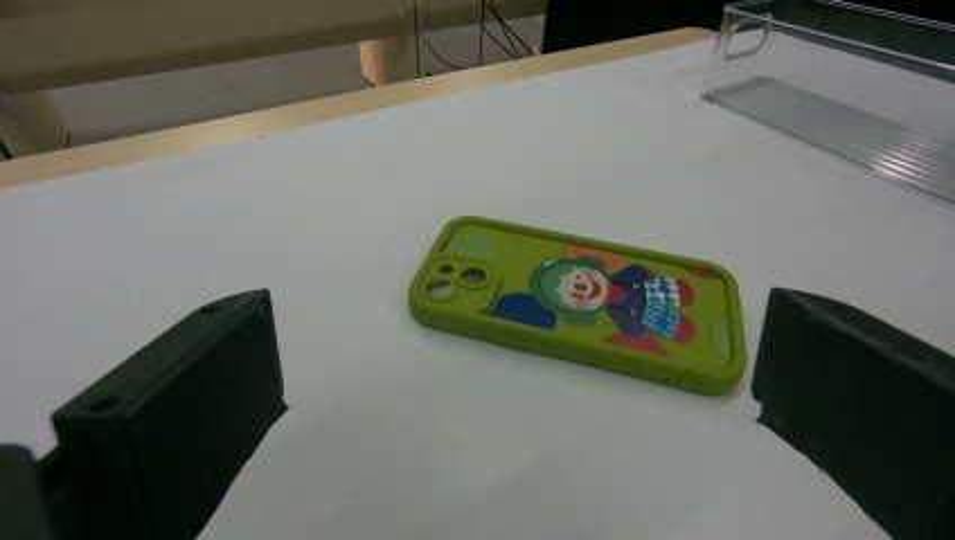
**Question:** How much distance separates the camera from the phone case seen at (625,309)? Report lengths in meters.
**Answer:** 0.228 meters.

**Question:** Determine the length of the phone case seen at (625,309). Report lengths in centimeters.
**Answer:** 15.0 centimeters.

